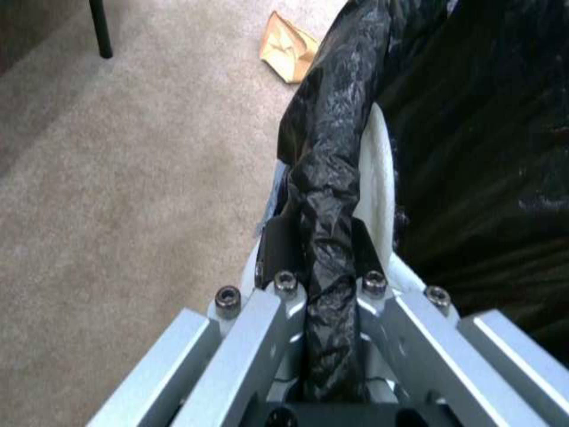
(1) what is distance of pixel <372, 61> to the camera
Tell me briefly.
Solution: Pixel <372, 61> is at a depth of 4.9in.
(2) Which of pixel <351, 83> and pixel <376, 140> is at the greater distance from the camera? Tell me briefly.
Solution: Of pixel <351, 83> and pixel <376, 140>, the more distant from the viewpoint is pixel <376, 140>.
(3) Which is at less depth: pixel <550, 109> or pixel <317, 239>? Tell me briefly.
Solution: Looking at pixel <550, 109> and pixel <317, 239>, what sits nearer the lens is pixel <317, 239>.
(4) Can you see whether pixel <259, 35> or pixel <25, 210> is farther from the camera? Tell me briefly.
Solution: Of the pair pixel <259, 35> and pixel <25, 210>, the one farther out is pixel <259, 35>.
(5) Distance between pixel <372, 61> and pixel <550, 109> please
Tell me briefly.
Solution: Pixel <372, 61> and pixel <550, 109> are 4.9in apart.
